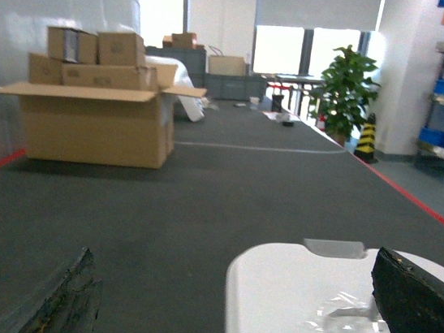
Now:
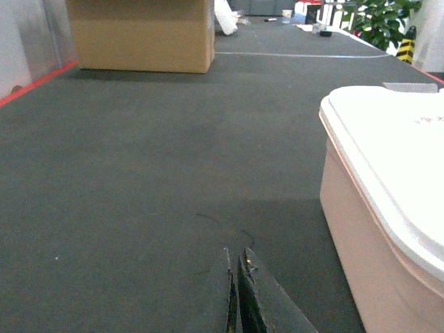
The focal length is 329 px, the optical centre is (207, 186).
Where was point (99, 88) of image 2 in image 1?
[39, 185]
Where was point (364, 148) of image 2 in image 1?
out of view
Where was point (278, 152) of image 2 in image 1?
[209, 284]
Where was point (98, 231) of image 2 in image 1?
out of view
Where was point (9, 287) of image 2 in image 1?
out of view
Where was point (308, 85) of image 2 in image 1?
[260, 187]
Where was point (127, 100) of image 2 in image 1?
[63, 203]
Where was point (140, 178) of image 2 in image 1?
hidden
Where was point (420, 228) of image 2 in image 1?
out of view
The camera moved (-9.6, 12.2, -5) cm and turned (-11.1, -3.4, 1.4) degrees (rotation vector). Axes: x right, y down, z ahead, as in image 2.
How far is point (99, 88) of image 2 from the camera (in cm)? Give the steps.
In image 1: (39, 185)
Lens distortion: small
With the camera's turn undone = (39, 185) rotated by (11.1, 3.4, -1.4) degrees = (59, 125)
Parallax in x = 59 - 99 = -40 px
Pixels from centre = 59 - 207 = -148 px
Depth = (focal length * move right - pixels from centre * move ahead) / parallax = (329 * (-9.6) - (-148) * (-5)) / (-40) = (-3158.4 - 740) / (-40) = -3898.4 / (-40) = 97.5 cm
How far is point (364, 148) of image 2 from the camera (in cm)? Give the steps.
In image 1: out of view, so can't triangulate
Depth ~ 27.5 cm
